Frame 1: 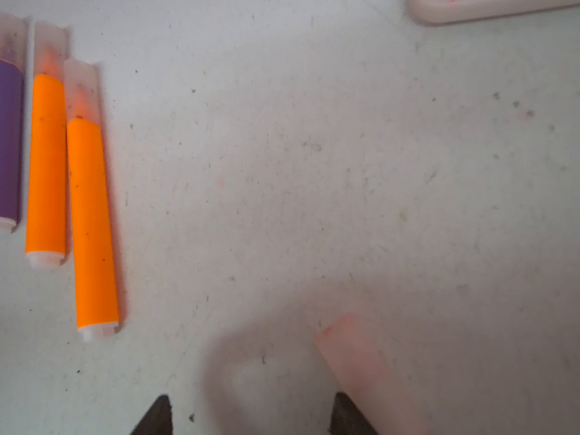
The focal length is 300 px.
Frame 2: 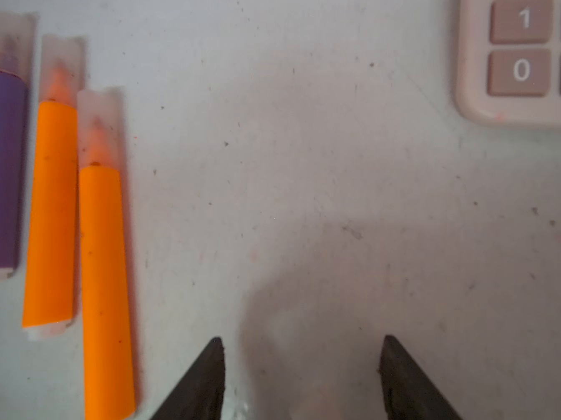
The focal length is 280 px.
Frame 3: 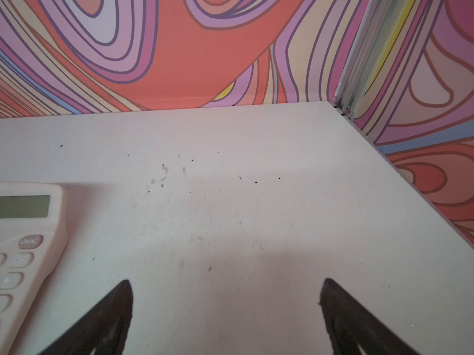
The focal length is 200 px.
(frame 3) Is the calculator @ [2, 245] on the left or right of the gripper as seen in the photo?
Left.
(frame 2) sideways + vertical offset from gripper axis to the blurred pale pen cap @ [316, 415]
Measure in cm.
Right by 0.8 centimetres / down by 2.3 centimetres.
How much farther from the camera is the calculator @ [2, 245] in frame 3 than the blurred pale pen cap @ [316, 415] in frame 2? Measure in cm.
6.4 centimetres.
